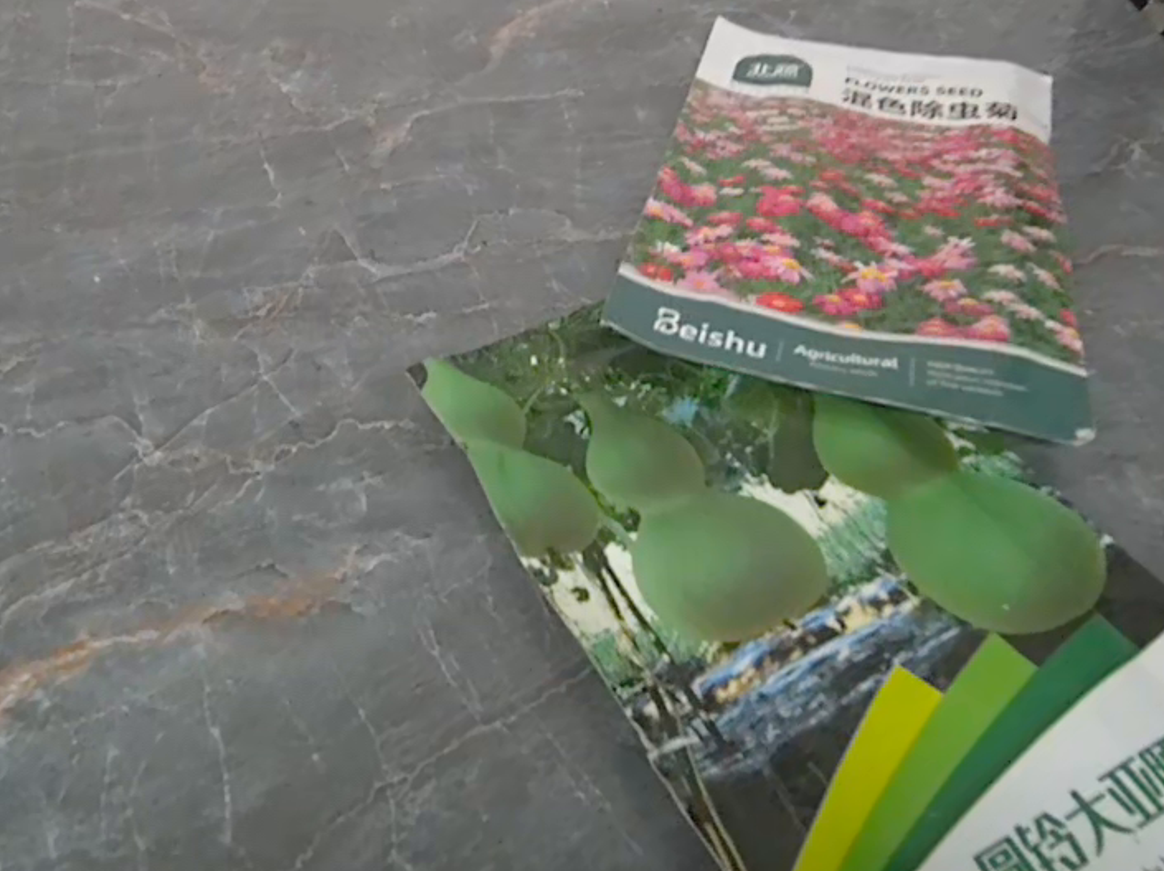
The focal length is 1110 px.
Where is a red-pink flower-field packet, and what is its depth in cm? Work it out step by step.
Pixel: (857, 230)
Edge pixels: (658, 171), (1068, 260)
Size in pixels = √((1068 − 658)² + (260 − 171)²) = 420 px
Actual size ≈ 11.1 cm
Depth = focal length × actual size ÷ size in pixels = 1110 × 11.1 ÷ 420 = 29.3 cm
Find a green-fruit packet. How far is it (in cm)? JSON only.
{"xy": [846, 606], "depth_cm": 22.4}
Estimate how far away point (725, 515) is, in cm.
24.3
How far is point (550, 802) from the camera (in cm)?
20.3
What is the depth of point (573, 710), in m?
0.216
